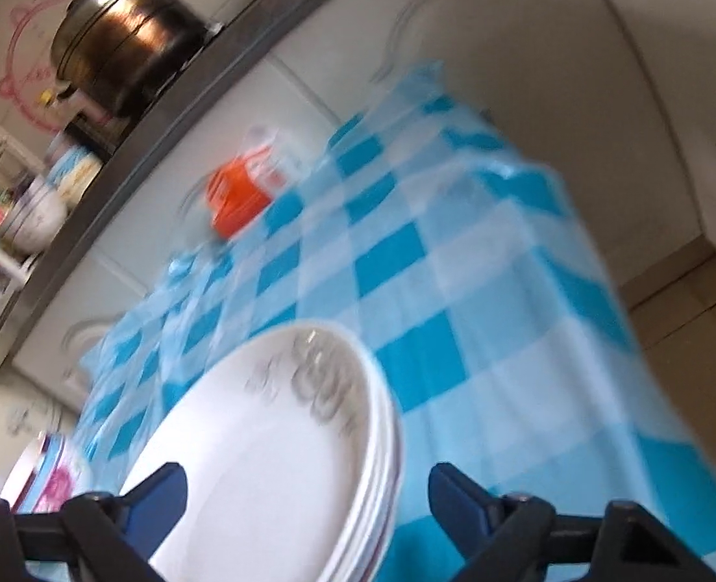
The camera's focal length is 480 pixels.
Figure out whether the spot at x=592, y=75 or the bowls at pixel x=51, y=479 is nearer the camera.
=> bowls at pixel x=51, y=479
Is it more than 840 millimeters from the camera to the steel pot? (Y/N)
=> N
